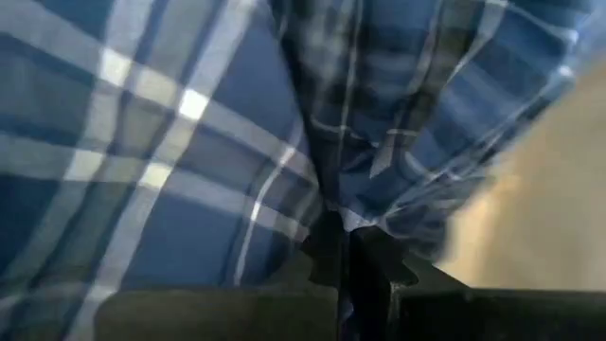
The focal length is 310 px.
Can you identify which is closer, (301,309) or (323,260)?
(301,309)

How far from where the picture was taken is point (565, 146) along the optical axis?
25.8cm

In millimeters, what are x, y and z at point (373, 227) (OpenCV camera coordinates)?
(20, 15, 88)

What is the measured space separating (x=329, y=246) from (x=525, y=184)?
25.8 cm

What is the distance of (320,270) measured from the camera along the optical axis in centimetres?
6.4

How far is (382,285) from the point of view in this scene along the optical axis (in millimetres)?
62

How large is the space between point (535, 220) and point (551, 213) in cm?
1.4

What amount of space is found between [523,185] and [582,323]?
0.897ft

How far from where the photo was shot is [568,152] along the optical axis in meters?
0.257

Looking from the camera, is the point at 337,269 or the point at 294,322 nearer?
the point at 294,322

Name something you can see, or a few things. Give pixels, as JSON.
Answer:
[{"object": "plaid shirt", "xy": [333, 193]}]

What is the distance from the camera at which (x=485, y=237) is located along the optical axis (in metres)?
0.253

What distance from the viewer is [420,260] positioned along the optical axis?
6.8 centimetres

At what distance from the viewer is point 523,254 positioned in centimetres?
25.3

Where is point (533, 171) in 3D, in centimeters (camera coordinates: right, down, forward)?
(19.5, -0.2, 26.0)

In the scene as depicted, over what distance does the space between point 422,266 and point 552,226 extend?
0.260 m

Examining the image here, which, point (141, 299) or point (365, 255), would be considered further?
point (365, 255)

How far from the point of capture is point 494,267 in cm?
25.2
